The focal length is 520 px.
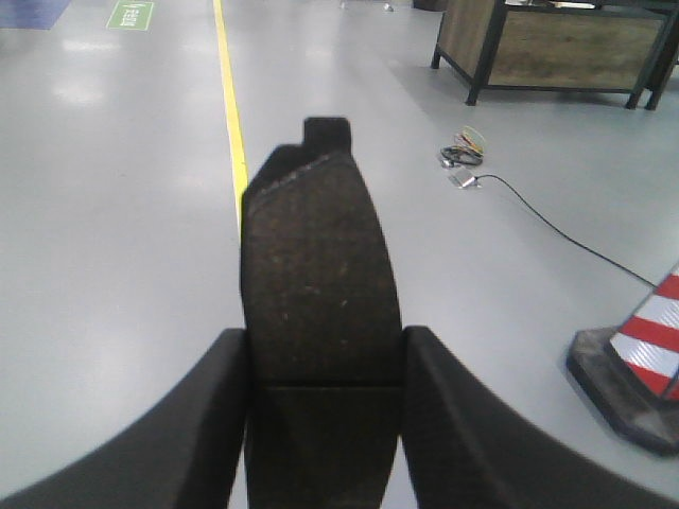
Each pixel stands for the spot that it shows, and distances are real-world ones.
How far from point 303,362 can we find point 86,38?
369.8 cm

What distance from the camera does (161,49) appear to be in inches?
127.41

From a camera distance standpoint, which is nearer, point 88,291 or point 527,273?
point 88,291

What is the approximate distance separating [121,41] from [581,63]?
108.31 inches

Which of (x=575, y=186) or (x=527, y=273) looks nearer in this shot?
(x=527, y=273)

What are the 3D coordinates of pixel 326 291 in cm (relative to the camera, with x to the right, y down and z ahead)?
(0.0, 1.3, 11.7)

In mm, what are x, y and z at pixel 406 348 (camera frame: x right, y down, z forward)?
(17, 26, 115)

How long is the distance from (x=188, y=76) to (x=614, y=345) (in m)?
2.449

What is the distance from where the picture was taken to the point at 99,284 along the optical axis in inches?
59.83

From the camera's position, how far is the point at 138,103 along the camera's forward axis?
2.555 metres

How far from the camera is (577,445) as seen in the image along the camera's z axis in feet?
4.103

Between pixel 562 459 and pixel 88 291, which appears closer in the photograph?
pixel 562 459

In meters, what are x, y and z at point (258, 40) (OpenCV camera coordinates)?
(-0.472, -1.309, 3.568)

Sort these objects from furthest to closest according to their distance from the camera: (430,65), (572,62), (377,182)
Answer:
(430,65)
(572,62)
(377,182)

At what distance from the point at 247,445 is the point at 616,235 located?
7.309 feet

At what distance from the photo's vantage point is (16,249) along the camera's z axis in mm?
1610

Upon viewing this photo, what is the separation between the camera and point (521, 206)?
7.009 ft

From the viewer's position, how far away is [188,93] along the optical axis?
2.710 meters

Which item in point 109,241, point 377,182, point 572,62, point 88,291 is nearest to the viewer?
point 88,291

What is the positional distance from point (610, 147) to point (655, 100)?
0.858 m

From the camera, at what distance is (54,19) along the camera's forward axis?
11.546ft

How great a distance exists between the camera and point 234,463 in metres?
0.107

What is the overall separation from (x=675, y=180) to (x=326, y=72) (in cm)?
194.2
